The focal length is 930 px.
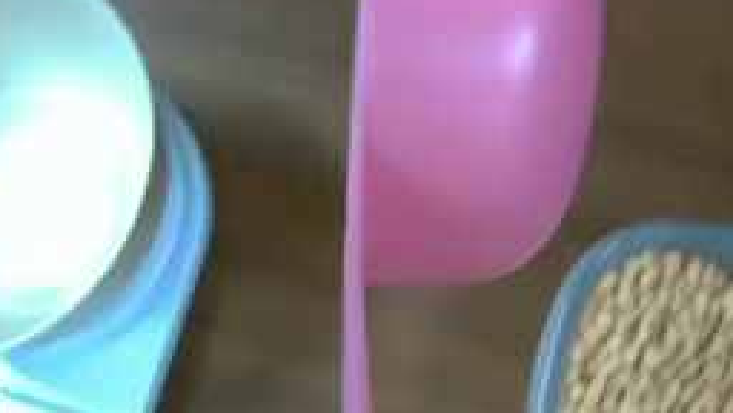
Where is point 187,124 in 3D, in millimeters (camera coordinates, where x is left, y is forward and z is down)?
(88, 466, -39)

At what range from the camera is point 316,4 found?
47.3 centimetres

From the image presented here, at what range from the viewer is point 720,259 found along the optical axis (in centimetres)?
34.3

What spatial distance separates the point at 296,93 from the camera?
46.1 cm

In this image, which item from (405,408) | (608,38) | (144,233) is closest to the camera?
(144,233)

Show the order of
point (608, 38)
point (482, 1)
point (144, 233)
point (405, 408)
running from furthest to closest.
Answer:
point (608, 38) → point (405, 408) → point (144, 233) → point (482, 1)

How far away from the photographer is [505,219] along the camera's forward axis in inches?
4.32

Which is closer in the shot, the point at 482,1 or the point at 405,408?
the point at 482,1

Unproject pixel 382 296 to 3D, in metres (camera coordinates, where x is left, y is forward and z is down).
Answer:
(-0.007, 0.424, 0.042)

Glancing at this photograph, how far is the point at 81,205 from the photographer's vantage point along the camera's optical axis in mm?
418

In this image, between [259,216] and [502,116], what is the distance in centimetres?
34.7

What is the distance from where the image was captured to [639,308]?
34.2 centimetres

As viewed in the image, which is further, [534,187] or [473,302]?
[473,302]

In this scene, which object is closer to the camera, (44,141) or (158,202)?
(158,202)

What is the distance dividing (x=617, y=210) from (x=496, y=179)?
0.329 metres

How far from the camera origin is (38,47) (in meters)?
0.415

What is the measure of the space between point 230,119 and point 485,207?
1.196 ft

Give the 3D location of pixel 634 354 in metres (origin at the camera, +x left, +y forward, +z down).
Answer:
(-0.098, 0.337, 0.054)

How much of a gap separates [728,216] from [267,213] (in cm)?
21.0

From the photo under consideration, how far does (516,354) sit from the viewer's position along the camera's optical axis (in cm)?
40.7

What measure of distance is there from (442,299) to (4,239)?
200mm

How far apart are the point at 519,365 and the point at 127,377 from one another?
0.174 metres

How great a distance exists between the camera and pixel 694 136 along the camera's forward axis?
42.6cm
